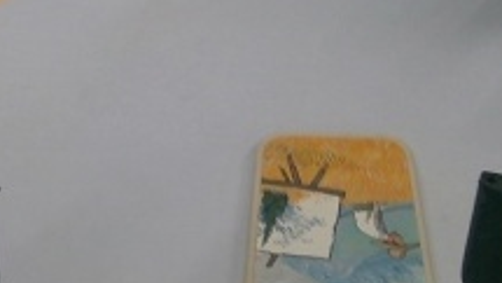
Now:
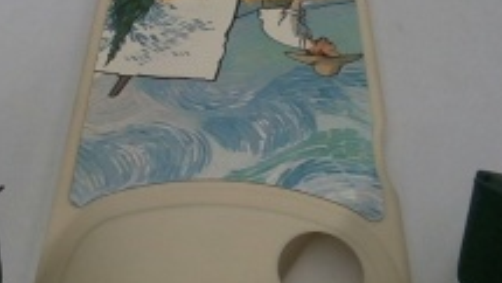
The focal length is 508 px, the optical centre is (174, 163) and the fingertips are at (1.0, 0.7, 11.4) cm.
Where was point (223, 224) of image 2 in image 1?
out of view
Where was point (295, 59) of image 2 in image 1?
[377, 246]
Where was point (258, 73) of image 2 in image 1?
[355, 255]
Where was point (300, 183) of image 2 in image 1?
out of view
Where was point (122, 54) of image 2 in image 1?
[271, 240]
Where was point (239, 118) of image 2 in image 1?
out of view
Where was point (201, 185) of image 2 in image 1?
out of view
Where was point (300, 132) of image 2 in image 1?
out of view
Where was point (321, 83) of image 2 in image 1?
[394, 262]
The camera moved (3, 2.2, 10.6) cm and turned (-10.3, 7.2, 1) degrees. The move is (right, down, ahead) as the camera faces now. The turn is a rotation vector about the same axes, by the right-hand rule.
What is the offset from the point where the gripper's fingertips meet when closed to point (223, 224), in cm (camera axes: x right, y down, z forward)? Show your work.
In image 1: out of view, so can't triangulate
Depth ≈ 11.6 cm
Right of the camera = (x - centre x) * depth / focal length = (223 - 174) * 11.6 / 508 = 1.1 cm
Down from the camera = (y - centre y) * depth / focal length = (224 - 163) * 11.6 / 508 = 1.4 cm
Offset = (right, down, depth) - fingertips = (1.1, 1.4, 11.6) - (1.0, 0.7, 11.4) = (0.1, 0.7, 0.2) cm
Between the fingers? yes
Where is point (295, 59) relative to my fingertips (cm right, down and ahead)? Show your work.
In image 1: (377, 246)
Lens distortion: small
Corrected for the turn = (377, 246) rotated by (10.3, -7.2, -1) degrees = (305, 150)
Shift in y = 150 - 59 = 91 px
Pixels from centre = 150 - 163 = -13 px
Depth = (focal length * move down - pixels from centre * move ahead) / shift = (508 * 2.2 - (-13) * 10.6) / 91 = (1117.6 - (-137.8)) / 91 = 1255.4 / 91 = 13.8 cm
Right of the camera = (x - centre x) * depth / focal length = (295 - 174) * 13.8 / 508 = 3.3 cm
Down from the camera = (y - centre y) * depth / focal length = (59 - 163) * 13.8 / 508 = -2.8 cm
Offset = (right, down, depth) - fingertips = (3.3, -2.8, 13.8) - (1.0, 0.7, 11.4) = (2.3, -3.5, 2.4) cm
Between the fingers? no
